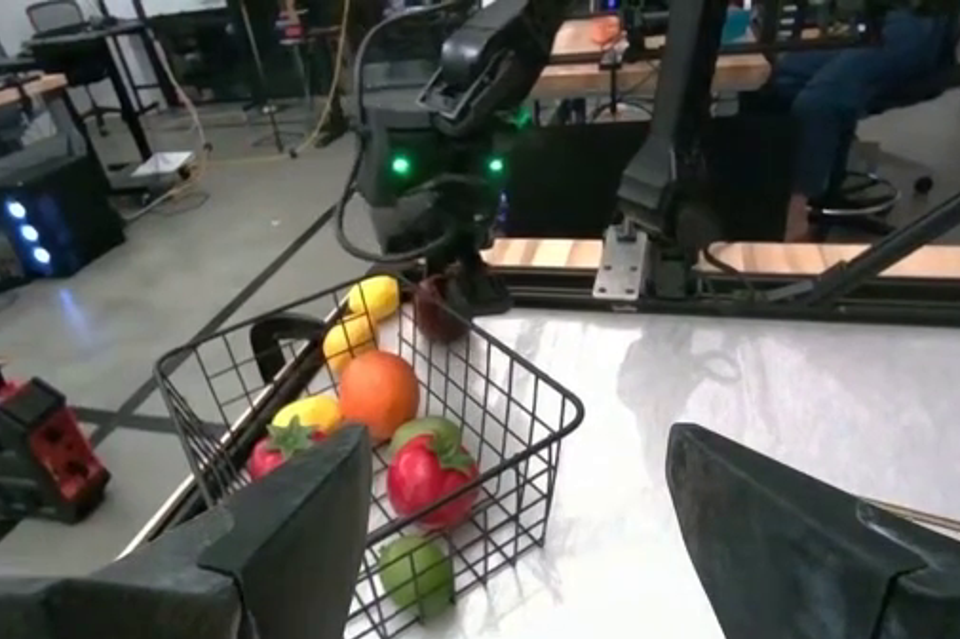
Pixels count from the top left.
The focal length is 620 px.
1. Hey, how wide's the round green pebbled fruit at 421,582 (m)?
0.048 meters
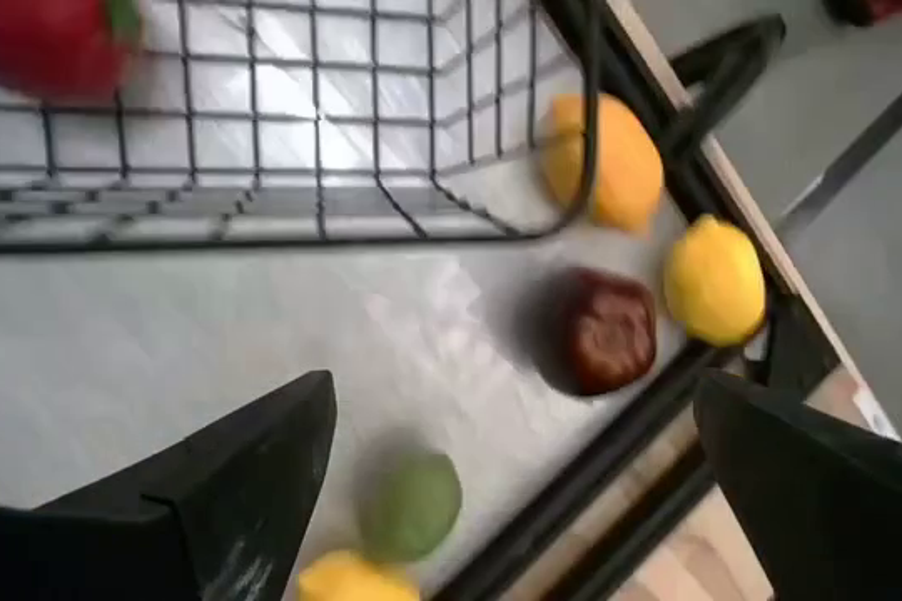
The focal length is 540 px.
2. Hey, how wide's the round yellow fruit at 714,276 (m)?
0.050 meters
